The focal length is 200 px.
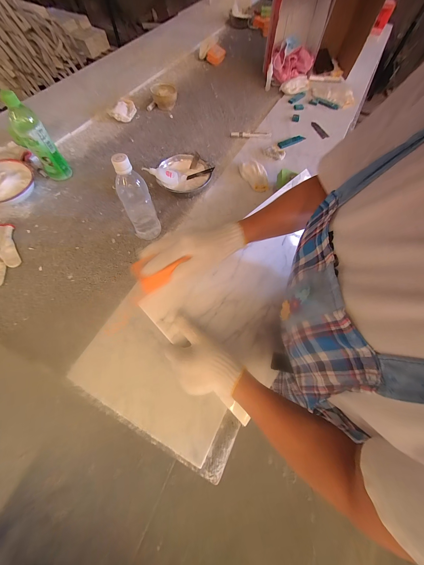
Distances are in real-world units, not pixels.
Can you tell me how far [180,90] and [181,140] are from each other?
1.101 feet

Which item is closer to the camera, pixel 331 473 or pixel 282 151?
pixel 331 473

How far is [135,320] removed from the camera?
440mm

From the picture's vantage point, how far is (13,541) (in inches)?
30.56

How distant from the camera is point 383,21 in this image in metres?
1.04

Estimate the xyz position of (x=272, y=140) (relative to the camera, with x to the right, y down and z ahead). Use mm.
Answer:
(212, -498, 720)

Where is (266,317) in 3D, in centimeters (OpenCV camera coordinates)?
(11.8, 7.7, 44.4)

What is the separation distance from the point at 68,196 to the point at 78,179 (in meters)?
0.07

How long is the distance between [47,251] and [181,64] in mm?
1066

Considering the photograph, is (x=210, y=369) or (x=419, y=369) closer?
(x=419, y=369)

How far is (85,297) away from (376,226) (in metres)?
0.53

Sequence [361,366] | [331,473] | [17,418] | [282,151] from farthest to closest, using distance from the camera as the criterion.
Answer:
[17,418] > [282,151] > [331,473] > [361,366]

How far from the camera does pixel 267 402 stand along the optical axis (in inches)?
11.87

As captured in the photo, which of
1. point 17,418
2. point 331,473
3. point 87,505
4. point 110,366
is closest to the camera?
point 331,473

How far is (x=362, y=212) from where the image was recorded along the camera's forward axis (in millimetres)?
198

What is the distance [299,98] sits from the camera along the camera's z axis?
84.8 centimetres

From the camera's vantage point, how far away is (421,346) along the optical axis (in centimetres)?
13.9

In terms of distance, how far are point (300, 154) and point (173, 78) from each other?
0.69 meters

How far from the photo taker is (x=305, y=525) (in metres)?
0.99

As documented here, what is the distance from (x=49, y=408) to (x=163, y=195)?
1.19 m

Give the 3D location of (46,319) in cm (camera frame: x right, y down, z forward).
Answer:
(-36.0, 8.0, 44.5)

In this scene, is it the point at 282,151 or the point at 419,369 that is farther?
the point at 282,151

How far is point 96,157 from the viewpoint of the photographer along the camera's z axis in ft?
2.22
